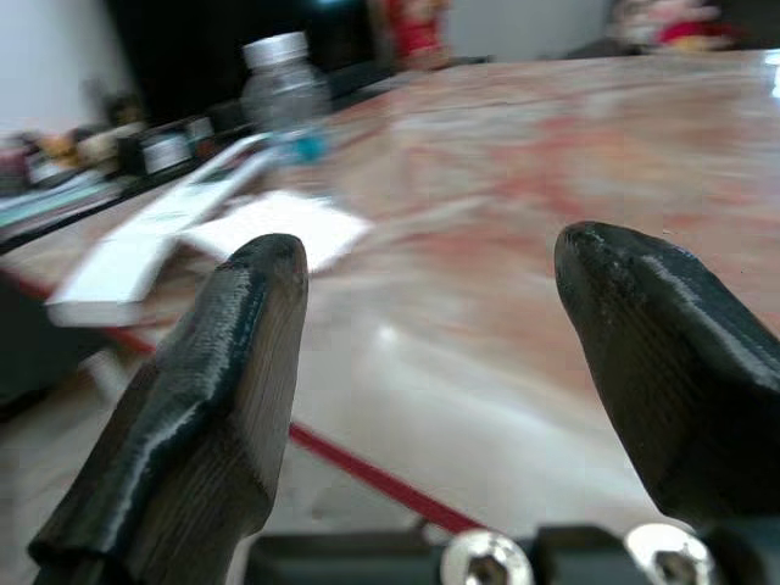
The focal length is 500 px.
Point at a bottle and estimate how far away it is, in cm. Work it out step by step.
Pixel: (285, 100)
Edges: (284, 34), (288, 188)
Apparent size = sqrt((288 - 284)**2 + (188 - 34)**2) = 154 px
Actual size ~ 11.4 cm
Distance from the camera = focal length * actual size / apparent size = 500 * 11.4 / 154 = 37.0 cm
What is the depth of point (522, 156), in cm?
47.5
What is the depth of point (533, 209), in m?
0.370
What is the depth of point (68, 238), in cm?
47.9
